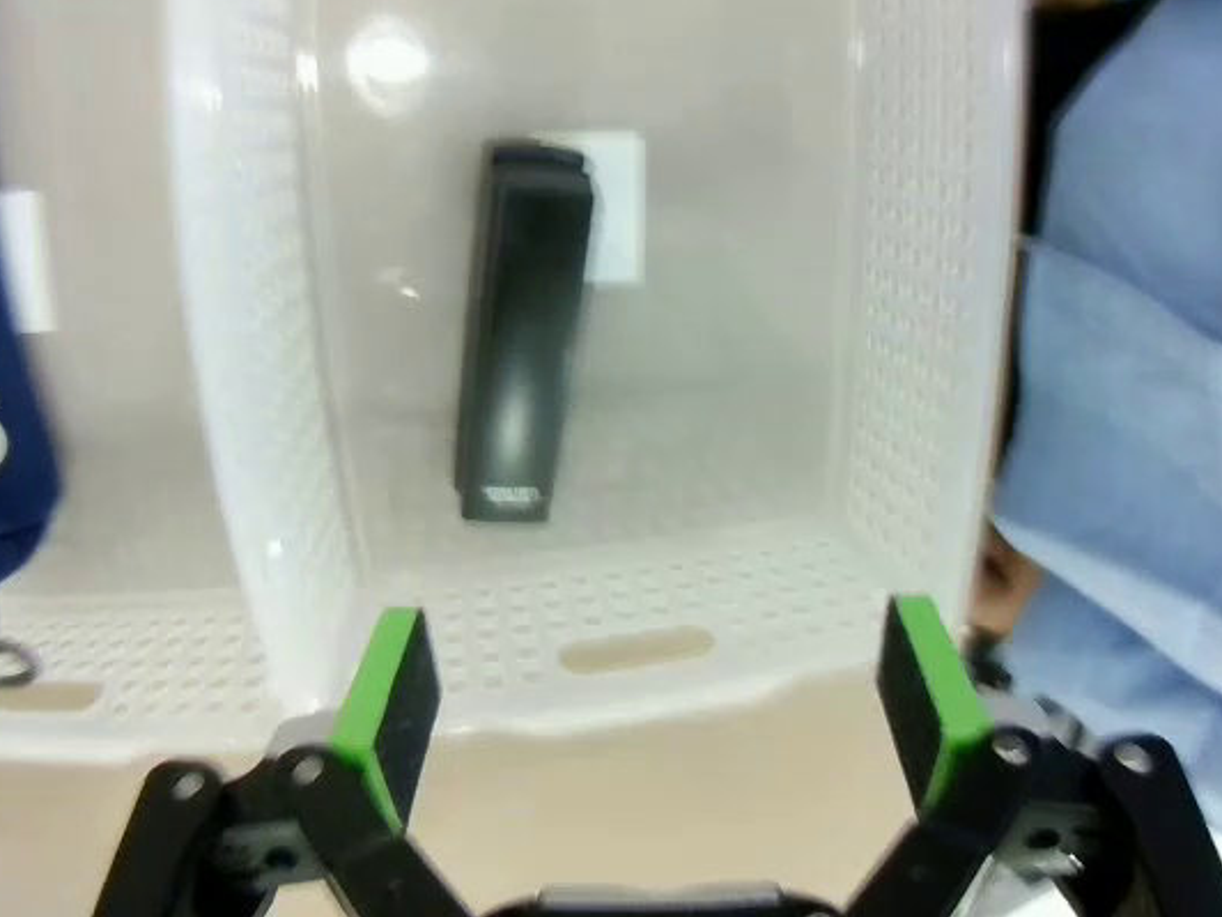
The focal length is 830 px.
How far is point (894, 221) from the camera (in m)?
0.260
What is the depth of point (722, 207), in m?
0.275
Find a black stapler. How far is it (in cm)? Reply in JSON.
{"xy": [524, 334], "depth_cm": 22.7}
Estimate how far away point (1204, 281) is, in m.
0.282
